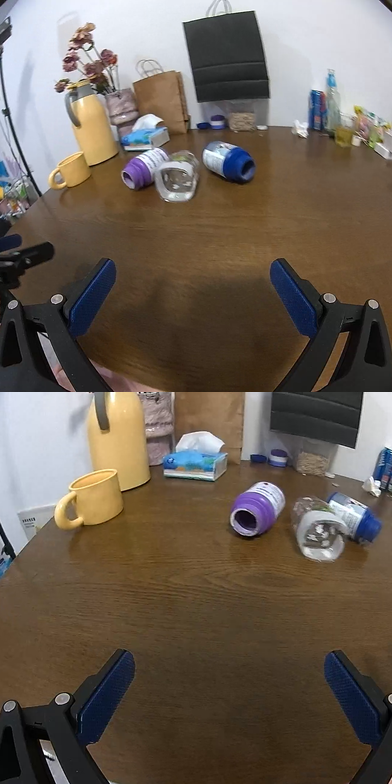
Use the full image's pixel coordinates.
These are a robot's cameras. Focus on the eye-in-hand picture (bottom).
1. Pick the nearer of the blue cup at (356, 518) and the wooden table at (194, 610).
The wooden table is closer.
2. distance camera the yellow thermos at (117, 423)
Approximately 32.3 cm.
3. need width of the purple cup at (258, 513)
Roughly 6.3 cm.
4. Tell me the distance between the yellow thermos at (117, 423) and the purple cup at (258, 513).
35.0 cm or so.
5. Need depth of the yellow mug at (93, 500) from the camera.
It's about 30.4 cm away.
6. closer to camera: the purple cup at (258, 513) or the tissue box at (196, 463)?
The purple cup is the nearer one.
